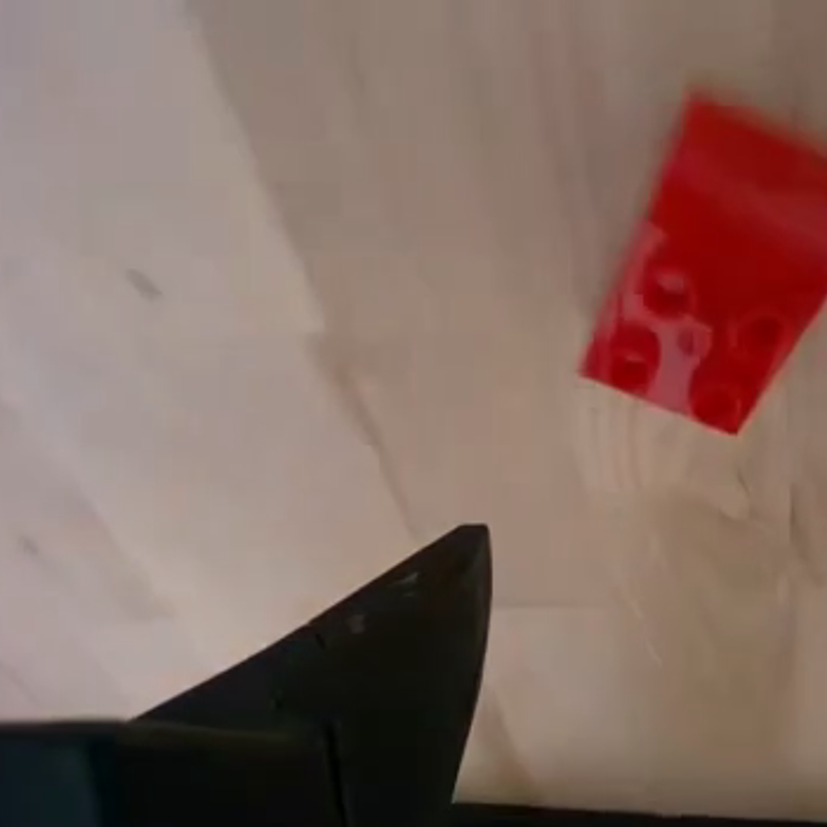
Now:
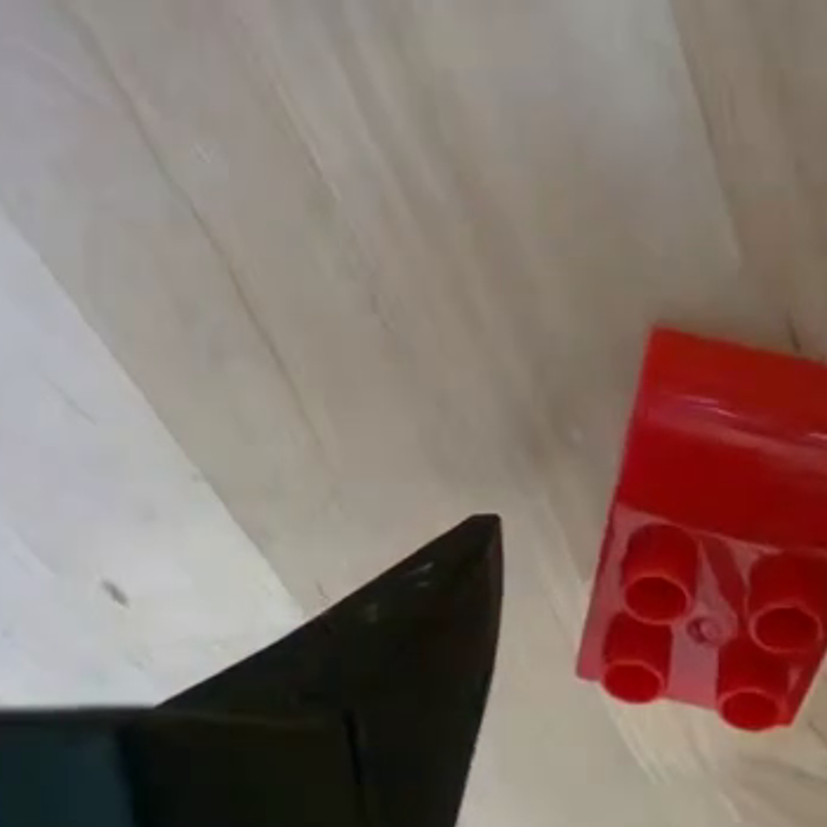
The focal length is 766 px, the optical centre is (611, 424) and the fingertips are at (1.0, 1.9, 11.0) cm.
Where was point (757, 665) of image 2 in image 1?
[724, 378]
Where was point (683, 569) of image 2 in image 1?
[685, 284]
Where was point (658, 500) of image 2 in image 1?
[675, 228]
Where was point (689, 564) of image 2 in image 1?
[689, 283]
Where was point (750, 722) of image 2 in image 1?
[711, 417]
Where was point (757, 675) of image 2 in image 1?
[725, 377]
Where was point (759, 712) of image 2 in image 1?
[722, 408]
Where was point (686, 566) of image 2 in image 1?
[688, 284]
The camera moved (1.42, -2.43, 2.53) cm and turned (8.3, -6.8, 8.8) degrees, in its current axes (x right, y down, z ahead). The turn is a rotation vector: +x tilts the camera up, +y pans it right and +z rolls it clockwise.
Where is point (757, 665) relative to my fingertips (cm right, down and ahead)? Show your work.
In image 1: (724, 378)
Lens distortion: small
Corrected for the turn = (724, 378) rotated by (-8.3, 6.8, -8.8) degrees = (819, 465)
Disparity in y = 465 − 665 = -200 px
Pixels from centre = 465 − 424 = 41 px
Depth = (focal length × move down − pixels from centre × move ahead) / disparity = (766 × (-2.43) − 41 × 2.53) / (-200) = (-1861.38 − 103.73) / (-200) = -1965.11 / (-200) = 9.8 cm
Right of the camera = (x − centre x) × depth / focal length = (757 − 611) × 9.8 / 766 = 1.9 cm
Down from the camera = (y − centre y) × depth / focal length = (665 − 424) × 9.8 / 766 = 3.1 cm
Offset = (right, down, depth) − fingertips = (1.9, 3.1, 9.8) − (1.0, 1.9, 11.0) = (0.9, 1.2, -1.2) cm
Between the fingers? yes
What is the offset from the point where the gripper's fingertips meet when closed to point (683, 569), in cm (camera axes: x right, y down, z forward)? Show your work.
In image 1: (685, 284)
Lens distortion: small
Corrected for the turn = (685, 284) rotated by (-8.3, 6.8, -8.8) degrees = (762, 378)
Disparity in y = 378 − 569 = -191 px
Pixels from centre = 378 − 424 = -46 px
Depth = (focal length × move down − pixels from centre × move ahead) / disparity = (766 × (-2.43) − (-46) × 2.53) / (-191) = (-1861.38 − (-116.38)) / (-191) = -1745 / (-191) = 9.1 cm
Right of the camera = (x − centre x) × depth / focal length = (683 − 611) × 9.1 / 766 = 0.9 cm
Down from the camera = (y − centre y) × depth / focal length = (569 − 424) × 9.1 / 766 = 1.7 cm
Offset = (right, down, depth) − fingertips = (0.9, 1.7, 9.1) − (1.0, 1.9, 11.0) = (-0.1, -0.2, -1.9) cm
Between the fingers? yes
